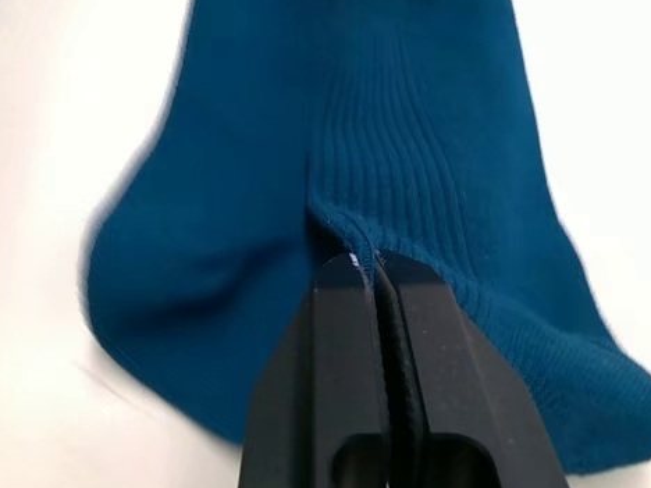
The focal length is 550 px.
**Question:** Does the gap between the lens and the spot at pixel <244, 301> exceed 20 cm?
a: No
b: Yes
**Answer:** a

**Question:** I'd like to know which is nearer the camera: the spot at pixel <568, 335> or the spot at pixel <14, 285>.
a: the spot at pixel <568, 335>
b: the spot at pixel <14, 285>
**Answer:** b

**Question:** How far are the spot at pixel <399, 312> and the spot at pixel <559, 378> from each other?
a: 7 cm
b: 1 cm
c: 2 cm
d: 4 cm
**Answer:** a

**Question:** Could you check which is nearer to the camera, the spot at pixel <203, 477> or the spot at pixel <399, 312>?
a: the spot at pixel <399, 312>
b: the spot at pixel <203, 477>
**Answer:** a

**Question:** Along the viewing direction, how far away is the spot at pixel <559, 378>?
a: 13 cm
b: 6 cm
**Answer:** a

